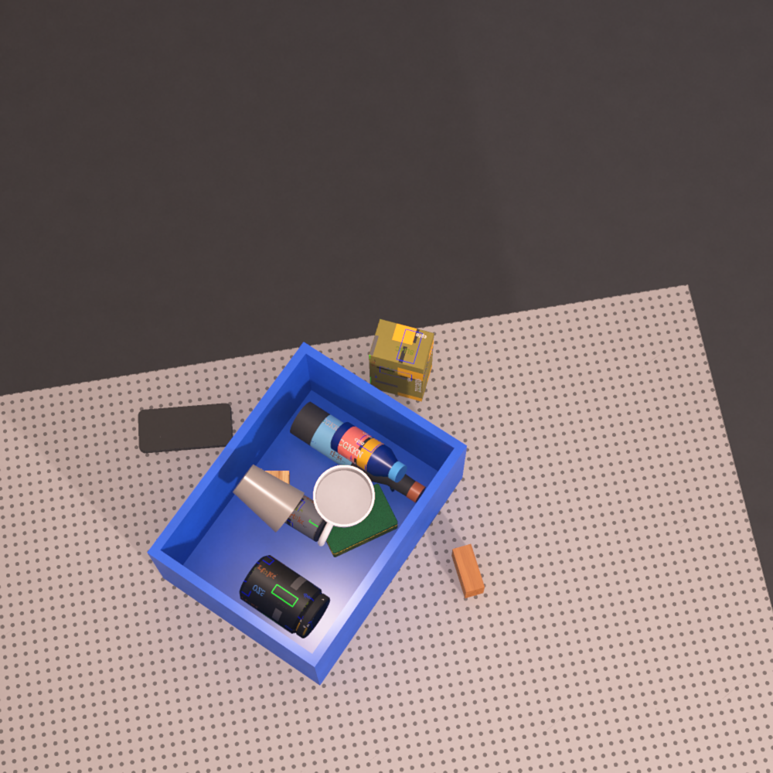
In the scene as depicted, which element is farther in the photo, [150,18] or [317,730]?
[150,18]

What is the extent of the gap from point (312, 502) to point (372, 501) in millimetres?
150

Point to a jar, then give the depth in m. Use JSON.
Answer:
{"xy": [284, 596], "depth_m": 2.327}

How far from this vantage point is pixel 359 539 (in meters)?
2.408

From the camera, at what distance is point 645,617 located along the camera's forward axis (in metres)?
2.398

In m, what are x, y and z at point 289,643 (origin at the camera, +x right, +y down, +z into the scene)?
(-0.139, 0.369, 2.217)

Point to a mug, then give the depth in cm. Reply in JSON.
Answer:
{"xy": [342, 498], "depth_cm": 236.6}

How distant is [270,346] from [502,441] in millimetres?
883

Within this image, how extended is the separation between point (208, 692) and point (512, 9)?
1.851 metres

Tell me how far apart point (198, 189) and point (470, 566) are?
52.47 inches

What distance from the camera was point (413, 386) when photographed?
8.085 ft

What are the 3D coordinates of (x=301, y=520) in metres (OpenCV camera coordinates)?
(-0.131, 0.206, 2.372)

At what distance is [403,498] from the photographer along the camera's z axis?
246.2 cm

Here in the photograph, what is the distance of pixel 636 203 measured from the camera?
335.5 cm

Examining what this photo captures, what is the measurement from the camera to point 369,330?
325.8 cm

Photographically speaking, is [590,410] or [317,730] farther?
[590,410]

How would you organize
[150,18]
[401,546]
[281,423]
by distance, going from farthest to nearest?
[150,18] > [281,423] > [401,546]

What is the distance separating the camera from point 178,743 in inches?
92.00

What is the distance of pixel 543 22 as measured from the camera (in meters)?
3.511
